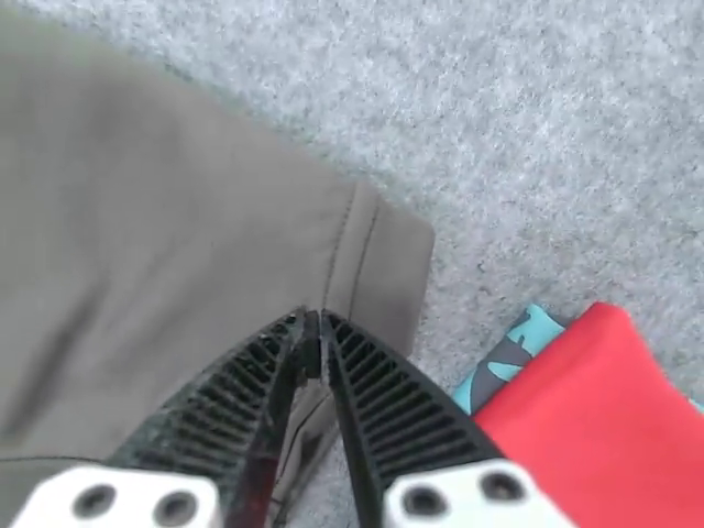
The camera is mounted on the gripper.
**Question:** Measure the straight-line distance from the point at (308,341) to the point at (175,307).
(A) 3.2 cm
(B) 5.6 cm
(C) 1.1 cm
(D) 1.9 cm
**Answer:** (B) 5.6 cm

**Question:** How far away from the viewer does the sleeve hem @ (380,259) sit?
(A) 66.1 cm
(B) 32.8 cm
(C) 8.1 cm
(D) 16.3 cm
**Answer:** (D) 16.3 cm

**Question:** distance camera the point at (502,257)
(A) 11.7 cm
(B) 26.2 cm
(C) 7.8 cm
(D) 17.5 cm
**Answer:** (D) 17.5 cm

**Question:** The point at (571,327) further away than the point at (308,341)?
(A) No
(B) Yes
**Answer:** (B) Yes

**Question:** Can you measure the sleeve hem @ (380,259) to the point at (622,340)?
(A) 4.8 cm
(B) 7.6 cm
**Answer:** (B) 7.6 cm

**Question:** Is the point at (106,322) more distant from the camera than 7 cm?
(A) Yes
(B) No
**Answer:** (A) Yes

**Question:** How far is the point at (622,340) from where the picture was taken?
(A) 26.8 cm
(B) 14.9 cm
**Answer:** (B) 14.9 cm

